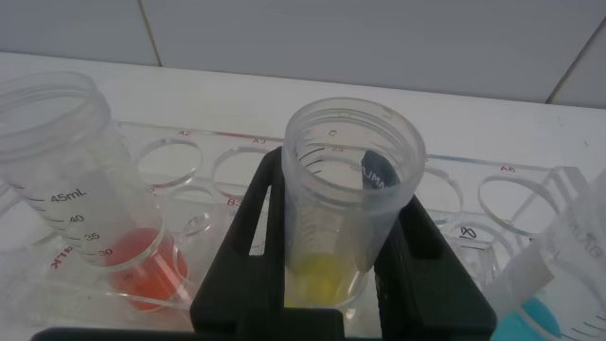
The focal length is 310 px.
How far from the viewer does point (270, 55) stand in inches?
11.60

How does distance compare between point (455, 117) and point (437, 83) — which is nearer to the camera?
point (455, 117)

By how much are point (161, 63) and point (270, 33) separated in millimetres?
120

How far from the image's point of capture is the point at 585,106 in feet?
0.98

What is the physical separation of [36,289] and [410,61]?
0.32m

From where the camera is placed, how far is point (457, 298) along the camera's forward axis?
0.07 meters

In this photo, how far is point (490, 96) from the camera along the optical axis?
300 millimetres

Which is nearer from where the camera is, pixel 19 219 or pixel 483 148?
pixel 19 219

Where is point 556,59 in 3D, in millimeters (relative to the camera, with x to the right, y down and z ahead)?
(227, -102, 270)

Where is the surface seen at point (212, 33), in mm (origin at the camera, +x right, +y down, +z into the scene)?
(-82, -130, 284)

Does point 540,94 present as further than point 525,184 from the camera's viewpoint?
Yes

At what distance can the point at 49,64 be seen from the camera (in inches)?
12.42

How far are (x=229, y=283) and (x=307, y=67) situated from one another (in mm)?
263

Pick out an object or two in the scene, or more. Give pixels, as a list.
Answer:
- clear rack (454, 180)

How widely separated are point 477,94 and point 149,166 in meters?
0.31

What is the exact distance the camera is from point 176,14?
0.28 m

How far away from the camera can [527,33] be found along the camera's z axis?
0.845 feet

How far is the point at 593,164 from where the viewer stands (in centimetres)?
23.3
